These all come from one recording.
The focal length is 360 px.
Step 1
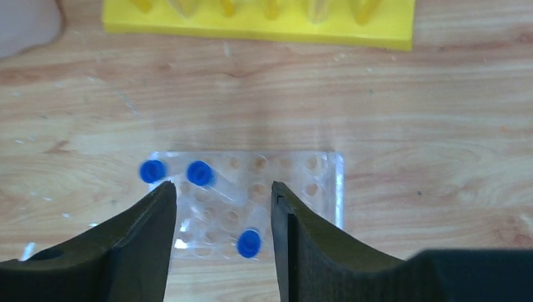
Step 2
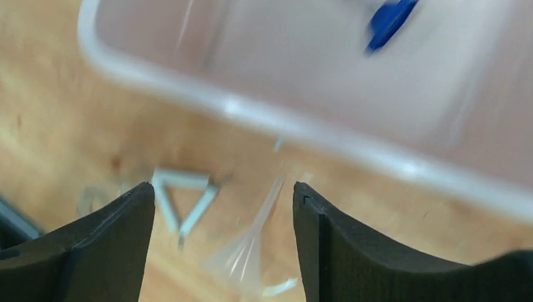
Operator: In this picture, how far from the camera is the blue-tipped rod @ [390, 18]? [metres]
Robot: approx. 0.283 m
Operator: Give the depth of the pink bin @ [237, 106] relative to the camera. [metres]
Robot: approx. 0.193 m
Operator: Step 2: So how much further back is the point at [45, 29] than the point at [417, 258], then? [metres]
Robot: approx. 0.297 m
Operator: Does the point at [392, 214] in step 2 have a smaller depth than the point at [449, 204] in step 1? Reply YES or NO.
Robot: NO
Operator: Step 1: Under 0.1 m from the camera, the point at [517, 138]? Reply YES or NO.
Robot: NO
